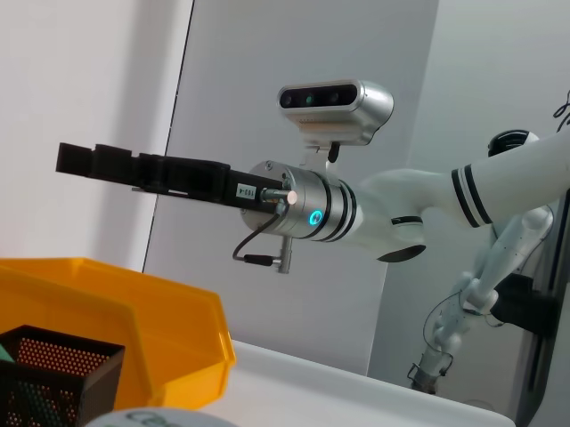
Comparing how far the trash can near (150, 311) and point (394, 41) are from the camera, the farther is point (394, 41).
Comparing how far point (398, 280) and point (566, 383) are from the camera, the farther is point (398, 280).
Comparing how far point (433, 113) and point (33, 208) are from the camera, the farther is point (433, 113).
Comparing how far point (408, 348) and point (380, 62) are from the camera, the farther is point (408, 348).
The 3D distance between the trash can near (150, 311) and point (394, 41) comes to 1.8ft.
